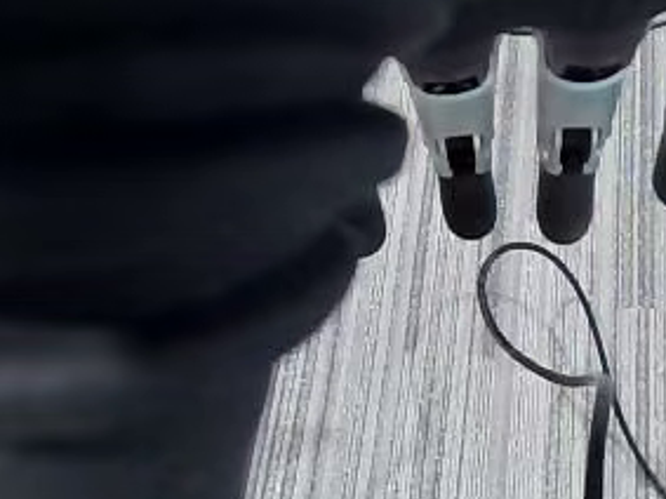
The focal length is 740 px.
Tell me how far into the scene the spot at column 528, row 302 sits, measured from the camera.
25.3 inches
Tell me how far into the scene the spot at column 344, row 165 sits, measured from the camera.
2.9 inches
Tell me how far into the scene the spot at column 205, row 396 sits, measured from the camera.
2.9 inches
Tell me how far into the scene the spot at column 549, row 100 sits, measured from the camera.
6.4 inches
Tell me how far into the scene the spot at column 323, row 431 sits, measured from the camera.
25.0 inches
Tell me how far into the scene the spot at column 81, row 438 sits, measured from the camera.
2.7 inches
